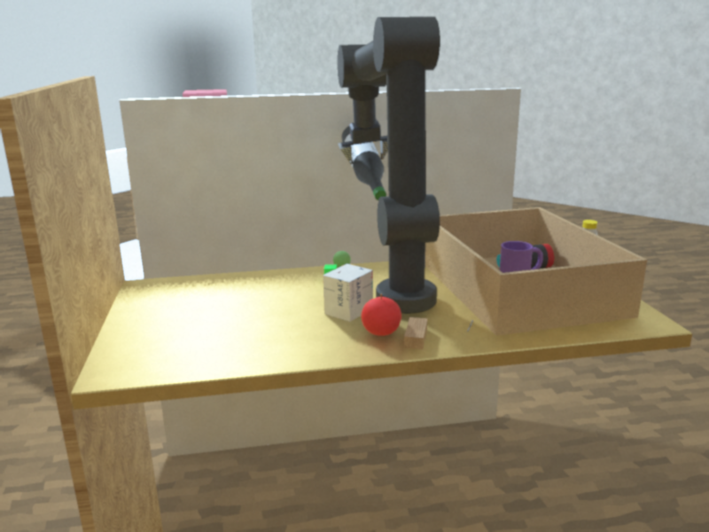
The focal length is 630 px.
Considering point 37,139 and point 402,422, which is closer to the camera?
point 37,139

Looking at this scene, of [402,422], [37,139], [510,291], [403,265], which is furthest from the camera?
[402,422]

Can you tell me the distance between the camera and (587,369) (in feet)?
8.254

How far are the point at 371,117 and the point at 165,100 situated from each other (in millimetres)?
567

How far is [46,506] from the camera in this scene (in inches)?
71.49

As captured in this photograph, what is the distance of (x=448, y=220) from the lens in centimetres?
148.9

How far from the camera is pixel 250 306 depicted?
129.7cm

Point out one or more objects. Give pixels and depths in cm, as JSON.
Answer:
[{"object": "mug", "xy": [518, 256], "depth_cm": 133.8}, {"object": "bottle", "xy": [367, 165], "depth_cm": 157.1}, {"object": "box", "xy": [347, 292], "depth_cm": 120.0}, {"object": "block", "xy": [416, 333], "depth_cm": 111.6}]

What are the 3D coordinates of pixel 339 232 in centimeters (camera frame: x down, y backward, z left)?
(-9.9, -187.0, 4.4)

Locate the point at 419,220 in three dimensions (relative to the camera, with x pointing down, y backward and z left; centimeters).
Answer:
(-8.8, -120.2, -12.5)

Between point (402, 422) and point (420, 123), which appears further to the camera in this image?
point (402, 422)

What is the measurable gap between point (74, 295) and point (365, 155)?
81.0 cm

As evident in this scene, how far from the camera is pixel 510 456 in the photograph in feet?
6.578

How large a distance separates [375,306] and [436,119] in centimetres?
85.7

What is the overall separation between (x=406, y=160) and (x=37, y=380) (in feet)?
6.542

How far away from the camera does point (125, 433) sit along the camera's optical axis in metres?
1.345

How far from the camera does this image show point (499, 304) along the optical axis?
3.722 feet

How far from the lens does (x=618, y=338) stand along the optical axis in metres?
1.140
